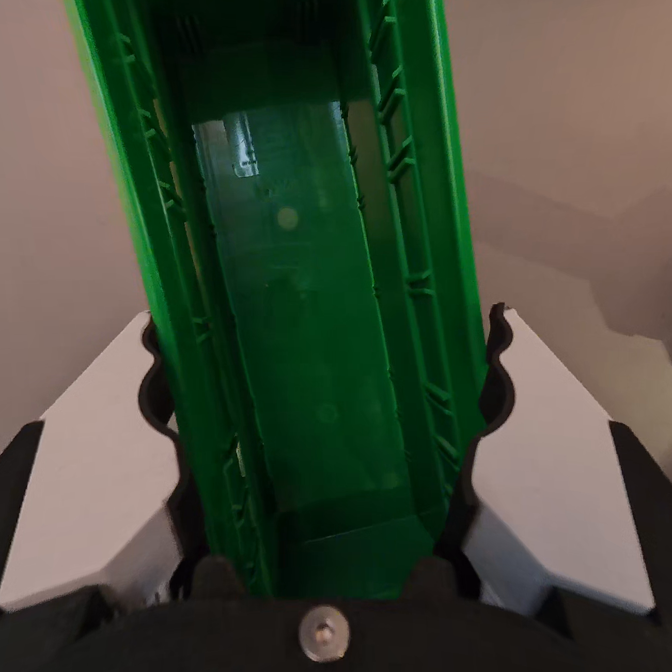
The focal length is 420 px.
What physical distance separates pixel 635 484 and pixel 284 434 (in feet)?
0.563

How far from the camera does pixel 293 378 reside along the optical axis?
0.220 m

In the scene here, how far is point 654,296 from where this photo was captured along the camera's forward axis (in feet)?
1.091

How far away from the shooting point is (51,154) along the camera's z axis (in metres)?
0.279

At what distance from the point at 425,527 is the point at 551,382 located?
0.158 meters

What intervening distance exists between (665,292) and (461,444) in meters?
0.279

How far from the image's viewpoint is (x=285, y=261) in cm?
21.4

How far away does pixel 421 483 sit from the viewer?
8.46 inches

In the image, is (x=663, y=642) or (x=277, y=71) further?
(x=277, y=71)

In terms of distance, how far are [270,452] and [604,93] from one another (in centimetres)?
35.1

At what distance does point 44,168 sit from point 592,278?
0.403 meters

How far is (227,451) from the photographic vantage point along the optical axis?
15.8cm

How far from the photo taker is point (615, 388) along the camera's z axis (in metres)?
0.334

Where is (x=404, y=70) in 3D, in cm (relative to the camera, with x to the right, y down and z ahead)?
(2.5, -9.6, 15.3)

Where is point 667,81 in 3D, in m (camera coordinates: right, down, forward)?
(0.249, -0.191, 0.322)

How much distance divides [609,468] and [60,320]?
32.2 centimetres

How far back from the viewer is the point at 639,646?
5.1 cm

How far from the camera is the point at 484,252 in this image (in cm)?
31.6

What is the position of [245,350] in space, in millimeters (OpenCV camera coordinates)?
(-47, 8, 215)
